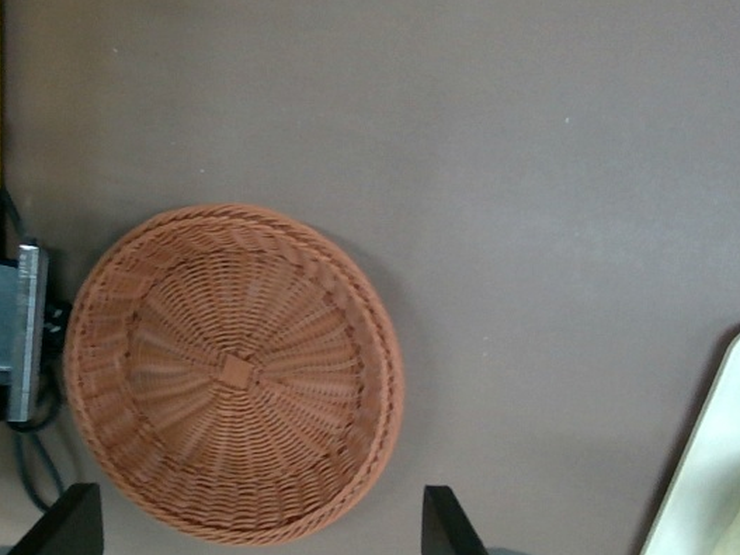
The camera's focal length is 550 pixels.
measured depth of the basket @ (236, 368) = 48.5 centimeters
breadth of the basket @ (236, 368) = 28.7 centimeters
